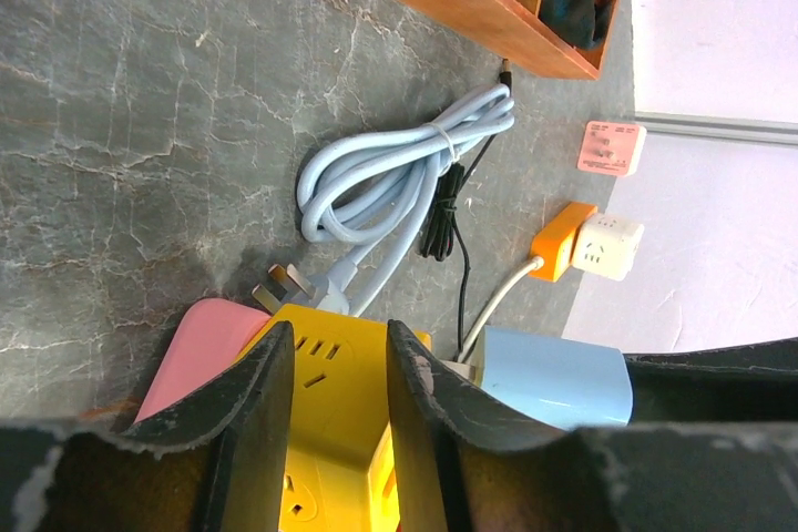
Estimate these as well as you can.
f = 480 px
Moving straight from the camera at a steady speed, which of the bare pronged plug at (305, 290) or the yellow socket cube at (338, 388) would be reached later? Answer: The bare pronged plug
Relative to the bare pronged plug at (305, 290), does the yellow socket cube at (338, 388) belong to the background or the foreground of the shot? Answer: The foreground
